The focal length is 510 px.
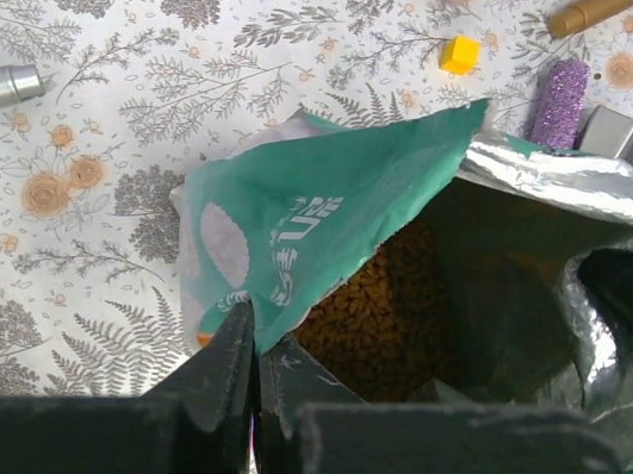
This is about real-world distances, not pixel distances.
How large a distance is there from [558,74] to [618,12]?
105mm

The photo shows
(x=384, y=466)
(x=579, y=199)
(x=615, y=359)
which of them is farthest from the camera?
(x=615, y=359)

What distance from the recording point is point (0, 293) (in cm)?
42.0

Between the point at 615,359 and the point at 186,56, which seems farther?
the point at 186,56

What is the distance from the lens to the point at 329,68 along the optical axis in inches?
20.13

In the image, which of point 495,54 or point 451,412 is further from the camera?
point 495,54

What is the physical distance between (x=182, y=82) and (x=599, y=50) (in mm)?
450

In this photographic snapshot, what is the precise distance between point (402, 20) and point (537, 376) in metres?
0.437

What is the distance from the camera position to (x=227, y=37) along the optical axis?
487 mm

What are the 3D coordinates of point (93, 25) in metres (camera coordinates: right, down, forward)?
(-0.206, -0.195, 0.456)

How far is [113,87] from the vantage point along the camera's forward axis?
0.457m

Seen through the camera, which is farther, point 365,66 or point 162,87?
point 365,66

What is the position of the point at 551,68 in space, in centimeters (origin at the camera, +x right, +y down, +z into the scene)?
(24.7, -17.9, 57.2)

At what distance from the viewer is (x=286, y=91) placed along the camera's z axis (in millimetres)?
498

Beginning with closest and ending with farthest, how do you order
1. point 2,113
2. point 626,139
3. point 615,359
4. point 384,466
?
point 384,466 → point 615,359 → point 2,113 → point 626,139

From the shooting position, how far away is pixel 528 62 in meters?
0.568

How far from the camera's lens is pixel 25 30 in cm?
44.0

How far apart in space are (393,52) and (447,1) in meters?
0.084

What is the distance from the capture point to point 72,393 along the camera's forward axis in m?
0.430

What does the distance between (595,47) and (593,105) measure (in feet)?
0.214

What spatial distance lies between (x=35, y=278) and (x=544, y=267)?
0.408 m

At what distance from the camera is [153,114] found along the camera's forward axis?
46.4cm

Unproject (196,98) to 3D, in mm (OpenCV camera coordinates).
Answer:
(-114, -131, 476)
